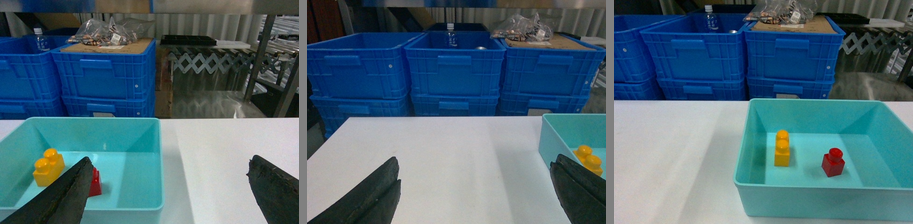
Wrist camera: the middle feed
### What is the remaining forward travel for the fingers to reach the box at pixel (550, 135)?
about 24.8cm

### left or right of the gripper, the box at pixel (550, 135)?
right

